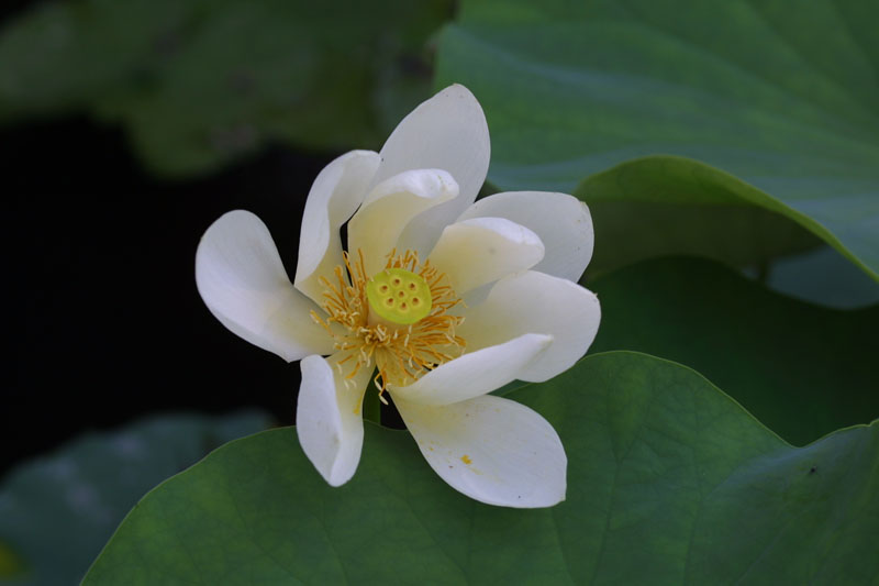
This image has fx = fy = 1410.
Q: Quick check: the flower center @ 391,319 wider than 1.4 inches? (yes/no)
A: yes
Q: Width of the yellow seed pod please.
A: It measures about 1.2 inches.
Q: Does the lotus flower measure less than 10 inches from side to side? (yes/no)
A: yes
Q: Jaw opening for the white petal @ 445,151?
A: That'd be about 1.8 inches.
